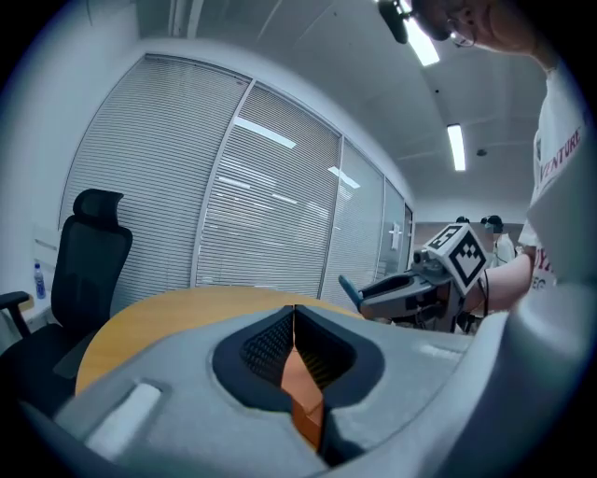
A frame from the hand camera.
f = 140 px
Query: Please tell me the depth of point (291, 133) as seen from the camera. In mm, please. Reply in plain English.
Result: Its depth is about 1067 mm.
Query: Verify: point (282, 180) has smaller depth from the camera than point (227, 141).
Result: No.
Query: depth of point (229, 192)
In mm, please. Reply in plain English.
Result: Maybe 853 mm.
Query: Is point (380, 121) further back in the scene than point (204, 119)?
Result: Yes.
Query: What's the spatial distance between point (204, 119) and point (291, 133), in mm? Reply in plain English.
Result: That's roughly 703 mm.
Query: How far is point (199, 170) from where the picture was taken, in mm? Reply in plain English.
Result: Roughly 735 mm.
